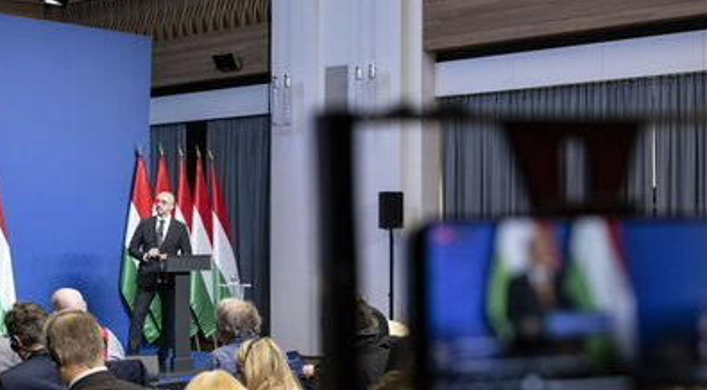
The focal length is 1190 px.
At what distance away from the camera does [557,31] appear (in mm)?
10155

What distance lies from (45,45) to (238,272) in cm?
419

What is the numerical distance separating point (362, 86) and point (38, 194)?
10.6ft

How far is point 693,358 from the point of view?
780 mm

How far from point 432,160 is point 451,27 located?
49.1 inches

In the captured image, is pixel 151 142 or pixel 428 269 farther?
pixel 151 142

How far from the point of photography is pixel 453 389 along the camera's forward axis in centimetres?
74

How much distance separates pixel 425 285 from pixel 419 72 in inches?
417

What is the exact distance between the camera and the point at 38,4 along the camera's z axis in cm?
1208

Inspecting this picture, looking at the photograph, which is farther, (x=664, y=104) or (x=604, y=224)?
(x=664, y=104)

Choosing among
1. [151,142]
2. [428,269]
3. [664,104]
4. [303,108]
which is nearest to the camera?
[428,269]

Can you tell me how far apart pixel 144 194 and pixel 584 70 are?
3989mm

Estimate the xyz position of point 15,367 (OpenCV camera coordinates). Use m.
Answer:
(-1.27, 0.65, 4.45)

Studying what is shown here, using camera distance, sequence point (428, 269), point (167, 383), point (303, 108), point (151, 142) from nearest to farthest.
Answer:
point (428, 269)
point (167, 383)
point (303, 108)
point (151, 142)

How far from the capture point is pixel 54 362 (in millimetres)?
4270

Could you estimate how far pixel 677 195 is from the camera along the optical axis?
1007 cm

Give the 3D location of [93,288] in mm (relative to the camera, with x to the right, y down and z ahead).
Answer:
(-2251, 817, 10311)

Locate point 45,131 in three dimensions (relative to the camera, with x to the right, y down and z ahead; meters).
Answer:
(-2.59, -0.53, 10.05)

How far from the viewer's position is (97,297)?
404 inches

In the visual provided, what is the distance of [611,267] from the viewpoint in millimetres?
767

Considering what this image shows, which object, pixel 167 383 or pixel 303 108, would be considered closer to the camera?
pixel 167 383

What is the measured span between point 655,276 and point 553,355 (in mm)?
88

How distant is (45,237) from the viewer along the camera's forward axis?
10.0 meters
